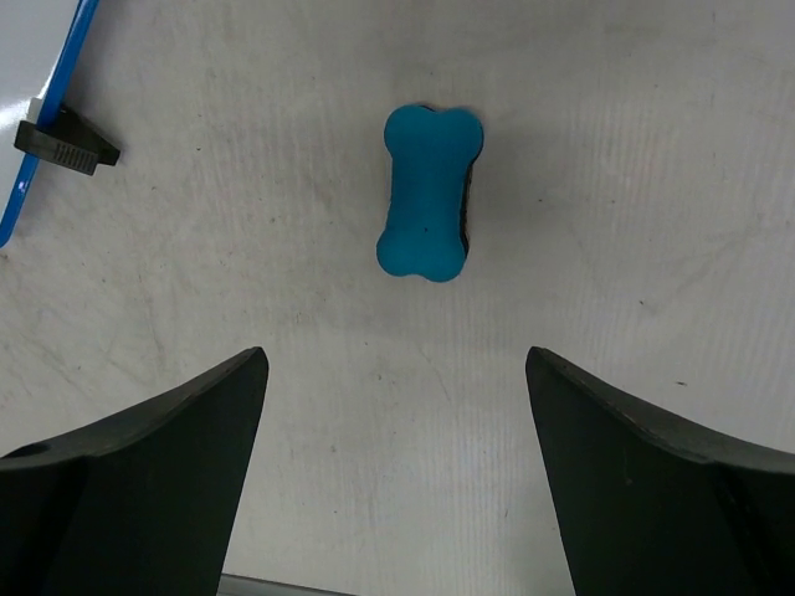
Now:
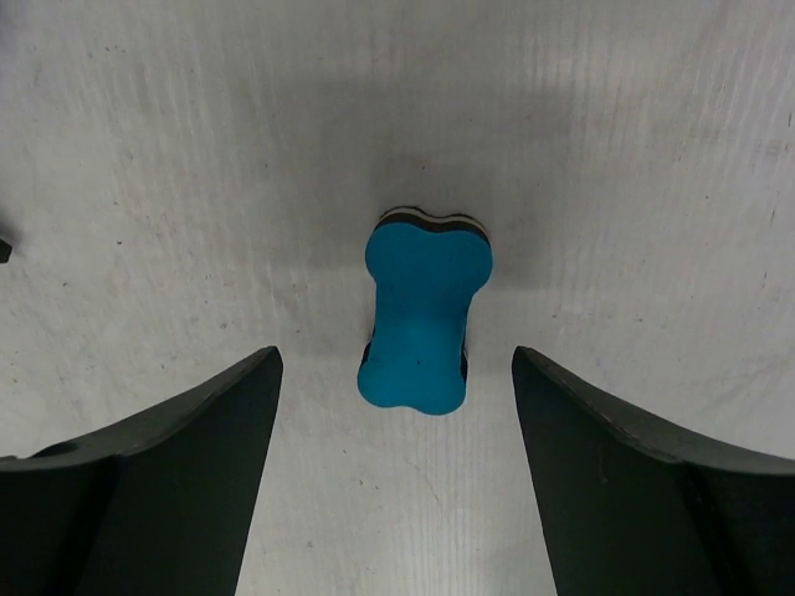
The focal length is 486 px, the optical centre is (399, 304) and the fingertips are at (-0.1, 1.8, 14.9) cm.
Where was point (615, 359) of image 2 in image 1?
[594, 241]
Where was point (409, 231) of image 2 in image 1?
[418, 111]
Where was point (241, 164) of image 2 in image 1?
[295, 78]
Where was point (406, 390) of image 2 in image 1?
[416, 257]
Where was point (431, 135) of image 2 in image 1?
[436, 46]
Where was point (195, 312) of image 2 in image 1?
[251, 209]
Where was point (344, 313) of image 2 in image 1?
[368, 203]
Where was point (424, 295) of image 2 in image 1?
[429, 165]
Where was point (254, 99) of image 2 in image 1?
[307, 25]
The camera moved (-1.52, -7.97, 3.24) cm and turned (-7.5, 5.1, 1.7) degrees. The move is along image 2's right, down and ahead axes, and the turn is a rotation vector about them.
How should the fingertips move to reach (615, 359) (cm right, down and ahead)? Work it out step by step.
In image 1: (594, 241)
Lens distortion: small
Corrected for the turn = (594, 241) rotated by (7.5, -5.1, -1.7) degrees = (547, 173)
Shift in y = 173 - 359 = -186 px
Pixels from centre = 173 - 304 = -131 px
Depth = (focal length * move down - pixels from centre * move ahead) / shift = (486 * (-7.97) - (-131) * 3.24) / (-186) = (-3873.42 - (-424.44)) / (-186) = -3448.98 / (-186) = 18.5 cm
Right of the camera = (x - centre x) * depth / focal length = (615 - 399) * 18.5 / 486 = 8.2 cm
Down from the camera = (y - centre y) * depth / focal length = (359 - 304) * 18.5 / 486 = 2.1 cm
Offset = (right, down, depth) - fingertips = (8.2, 2.1, 18.5) - (-0.1, 1.8, 14.9) = (8.3, 0.3, 3.6) cm
Would the fingertips close on that exact spot? no
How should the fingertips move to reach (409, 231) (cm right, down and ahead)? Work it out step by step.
In image 1: (418, 111)
Lens distortion: small
Corrected for the turn = (418, 111) rotated by (7.5, -5.1, -1.7) degrees = (367, 33)
Shift in y = 33 - 231 = -198 px
Pixels from centre = 33 - 304 = -271 px
Depth = (focal length * move down - pixels from centre * move ahead) / shift = (486 * (-7.97) - (-271) * 3.24) / (-198) = (-3873.42 - (-878.04)) / (-198) = -2995.38 / (-198) = 15.1 cm
Right of the camera = (x - centre x) * depth / focal length = (409 - 399) * 15.1 / 486 = 0.3 cm
Down from the camera = (y - centre y) * depth / focal length = (231 - 304) * 15.1 / 486 = -2.3 cm
Offset = (right, down, depth) - fingertips = (0.3, -2.3, 15.1) - (-0.1, 1.8, 14.9) = (0.4, -4.1, 0.2) cm
Would the fingertips close on that exact spot? no
